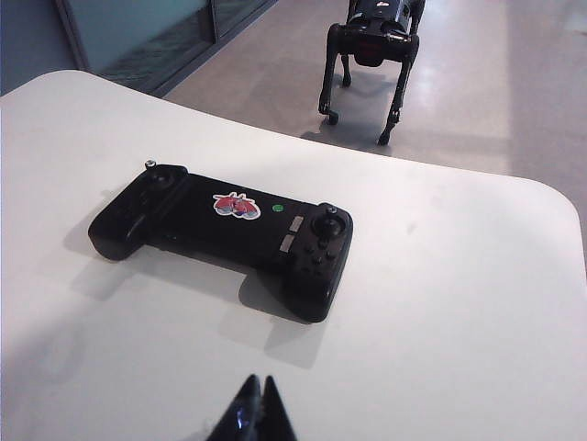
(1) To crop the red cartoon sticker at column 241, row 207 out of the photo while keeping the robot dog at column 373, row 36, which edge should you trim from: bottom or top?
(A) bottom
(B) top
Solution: A
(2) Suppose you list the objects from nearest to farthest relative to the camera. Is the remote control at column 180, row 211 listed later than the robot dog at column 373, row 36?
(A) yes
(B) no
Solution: B
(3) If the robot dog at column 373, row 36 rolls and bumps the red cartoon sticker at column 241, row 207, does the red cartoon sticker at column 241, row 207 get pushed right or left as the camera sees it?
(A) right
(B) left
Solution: B
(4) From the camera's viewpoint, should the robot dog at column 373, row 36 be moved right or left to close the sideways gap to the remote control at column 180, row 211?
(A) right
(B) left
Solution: B
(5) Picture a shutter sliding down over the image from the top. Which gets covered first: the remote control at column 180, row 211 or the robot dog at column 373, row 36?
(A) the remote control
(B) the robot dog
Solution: B
